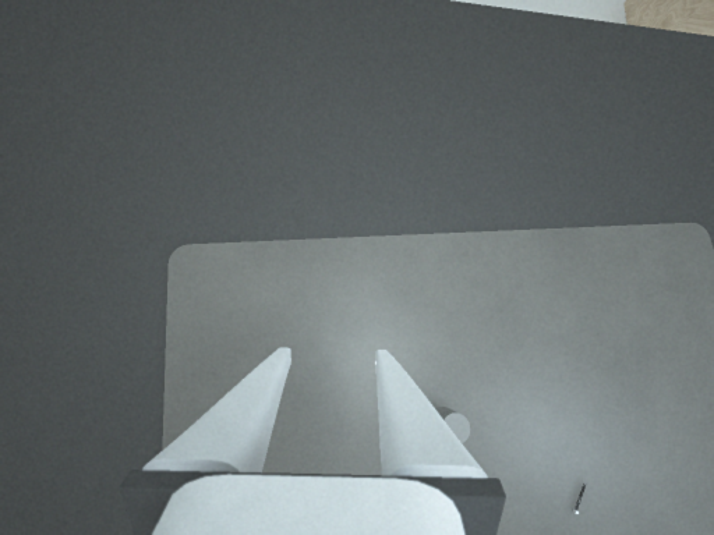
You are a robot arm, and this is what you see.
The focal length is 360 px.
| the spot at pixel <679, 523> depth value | 322 mm |
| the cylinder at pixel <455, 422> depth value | 290 mm |
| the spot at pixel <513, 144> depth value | 391 mm |
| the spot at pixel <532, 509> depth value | 311 mm |
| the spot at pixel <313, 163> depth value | 361 mm |
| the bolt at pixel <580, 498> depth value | 314 mm |
